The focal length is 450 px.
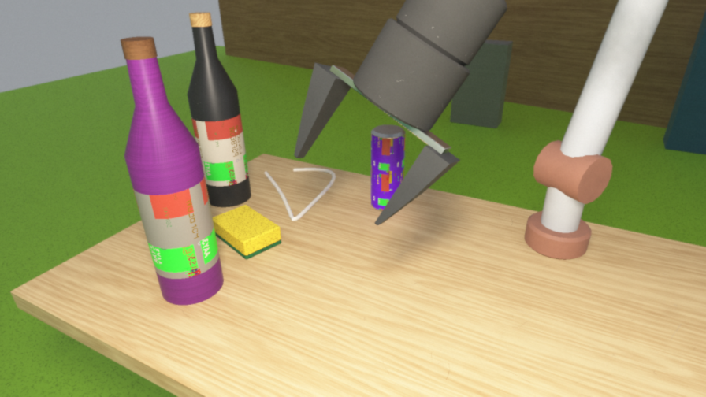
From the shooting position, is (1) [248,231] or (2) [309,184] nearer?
(1) [248,231]

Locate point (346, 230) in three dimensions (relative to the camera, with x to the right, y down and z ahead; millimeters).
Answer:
(-10, 49, 686)

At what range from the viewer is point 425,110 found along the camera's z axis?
0.351 m

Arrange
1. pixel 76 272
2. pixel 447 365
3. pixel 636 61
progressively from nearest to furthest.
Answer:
pixel 447 365 < pixel 636 61 < pixel 76 272

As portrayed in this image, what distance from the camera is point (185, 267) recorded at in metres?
0.517

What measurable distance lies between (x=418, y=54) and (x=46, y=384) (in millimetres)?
1445

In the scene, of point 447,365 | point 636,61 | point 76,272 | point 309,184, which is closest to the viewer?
point 447,365

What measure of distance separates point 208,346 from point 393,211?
25.9 cm

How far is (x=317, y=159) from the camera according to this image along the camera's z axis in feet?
8.736

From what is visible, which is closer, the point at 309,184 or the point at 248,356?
the point at 248,356

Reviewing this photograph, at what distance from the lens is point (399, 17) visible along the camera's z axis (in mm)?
346

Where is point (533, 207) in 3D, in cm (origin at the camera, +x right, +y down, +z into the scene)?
(85.0, 4.3, 211.4)

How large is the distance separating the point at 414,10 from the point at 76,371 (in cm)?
143.6

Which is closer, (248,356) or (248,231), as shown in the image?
(248,356)

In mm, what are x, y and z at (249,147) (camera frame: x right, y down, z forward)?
(-659, -323, 2848)

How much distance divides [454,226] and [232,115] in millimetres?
385

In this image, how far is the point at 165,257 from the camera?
509mm

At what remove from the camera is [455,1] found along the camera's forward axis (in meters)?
0.317

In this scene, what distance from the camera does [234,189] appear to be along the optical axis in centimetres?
74.7

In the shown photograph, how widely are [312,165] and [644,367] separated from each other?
0.635 meters

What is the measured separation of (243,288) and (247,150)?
7.685 feet

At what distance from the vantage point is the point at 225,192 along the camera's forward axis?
2.440 ft

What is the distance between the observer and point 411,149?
278.6 cm
